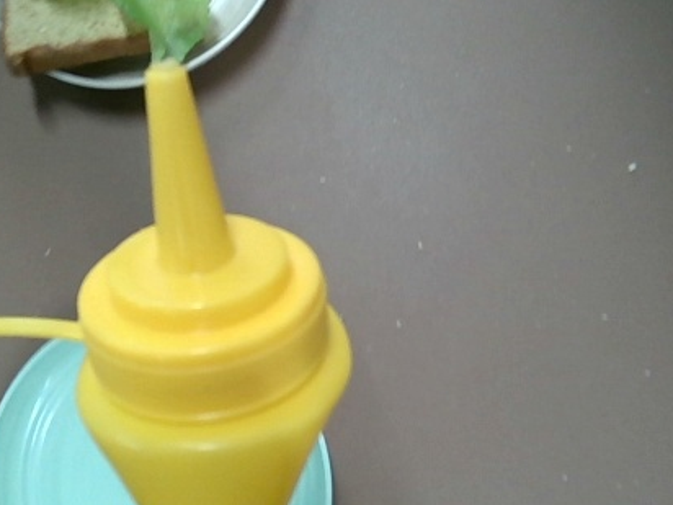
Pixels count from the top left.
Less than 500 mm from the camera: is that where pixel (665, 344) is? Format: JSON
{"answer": true}
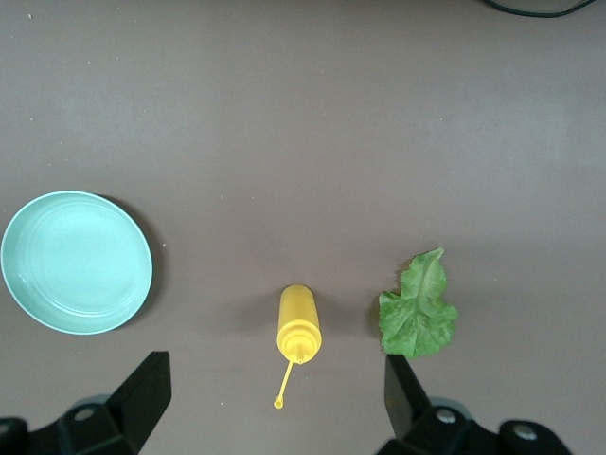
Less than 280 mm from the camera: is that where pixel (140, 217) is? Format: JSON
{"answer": false}
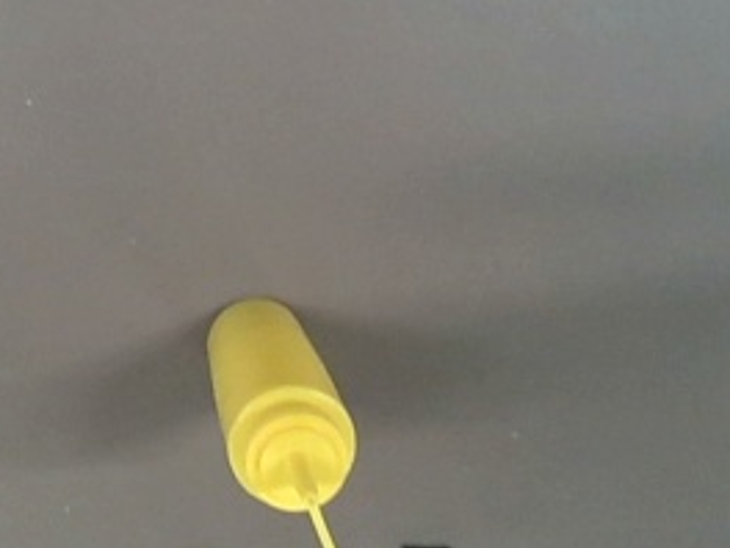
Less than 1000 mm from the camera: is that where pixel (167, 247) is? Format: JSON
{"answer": true}
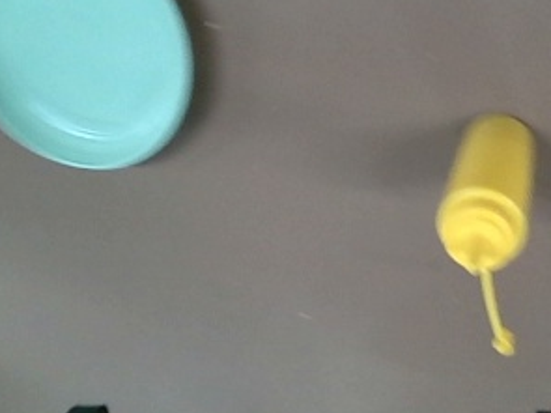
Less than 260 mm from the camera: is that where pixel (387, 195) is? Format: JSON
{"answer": false}
